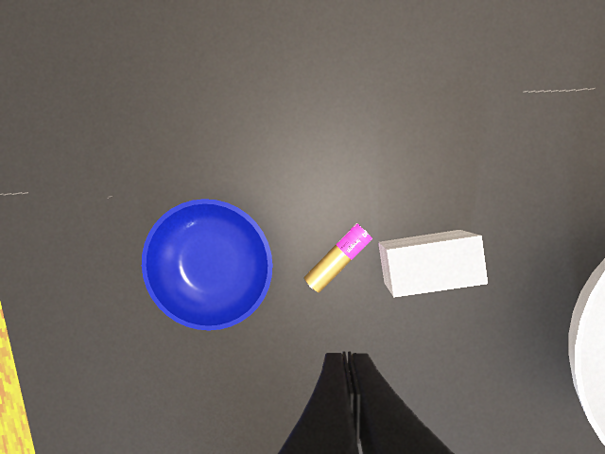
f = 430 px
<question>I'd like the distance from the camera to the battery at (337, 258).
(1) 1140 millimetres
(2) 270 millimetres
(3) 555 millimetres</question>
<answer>2</answer>
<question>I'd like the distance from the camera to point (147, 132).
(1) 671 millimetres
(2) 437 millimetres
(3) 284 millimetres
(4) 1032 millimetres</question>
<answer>3</answer>
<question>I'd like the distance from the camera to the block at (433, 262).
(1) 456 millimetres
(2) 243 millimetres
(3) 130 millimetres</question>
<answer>2</answer>
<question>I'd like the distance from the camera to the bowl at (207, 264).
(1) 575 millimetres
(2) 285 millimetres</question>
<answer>2</answer>
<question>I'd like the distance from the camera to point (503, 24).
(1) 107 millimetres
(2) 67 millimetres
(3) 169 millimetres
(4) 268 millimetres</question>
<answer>4</answer>
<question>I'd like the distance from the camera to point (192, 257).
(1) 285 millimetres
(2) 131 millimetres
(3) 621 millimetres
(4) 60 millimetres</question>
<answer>1</answer>
